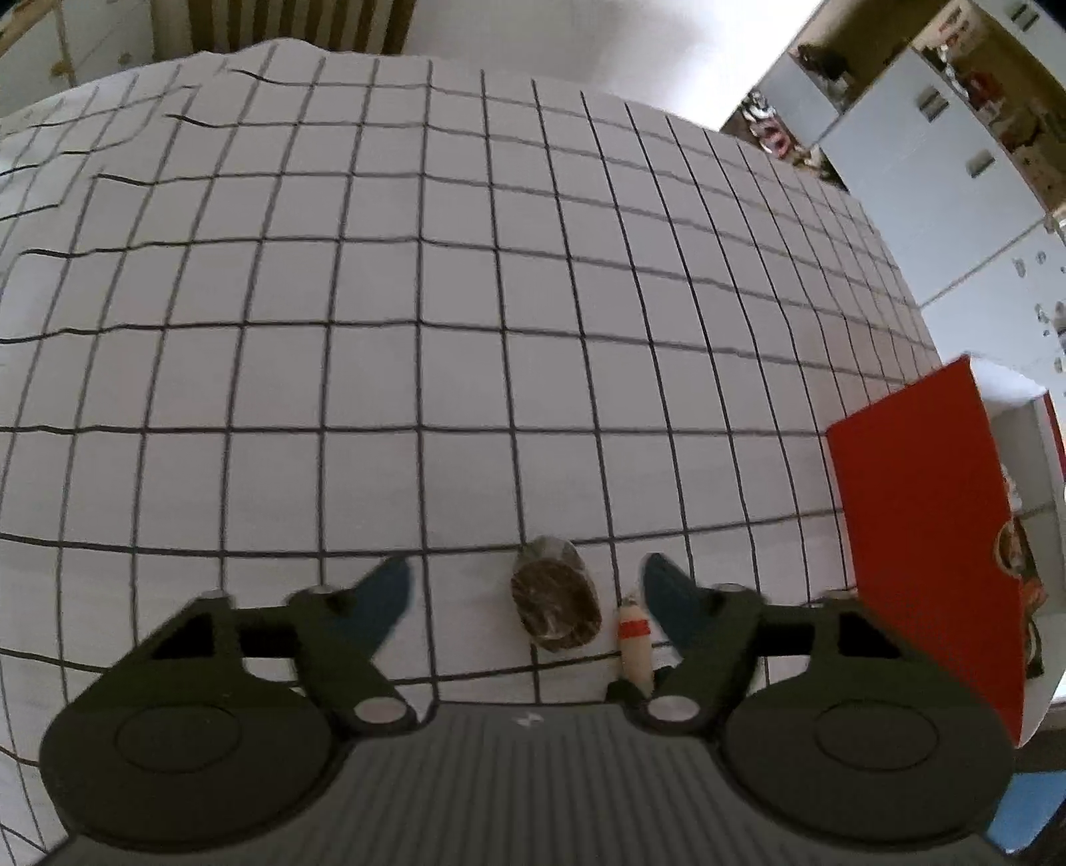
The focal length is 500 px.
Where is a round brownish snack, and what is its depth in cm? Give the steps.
Pixel: (553, 593)
Edge pixels: (516, 607), (590, 581)
Apparent span = sqrt((590 - 516)**2 + (607 - 581)**2) = 78 px
Real span ~ 2.5 cm
Distance = focal length * real span / apparent span = 500 * 2.5 / 78 = 16.0 cm
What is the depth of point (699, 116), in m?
0.938
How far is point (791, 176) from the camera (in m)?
0.365
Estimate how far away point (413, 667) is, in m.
0.158
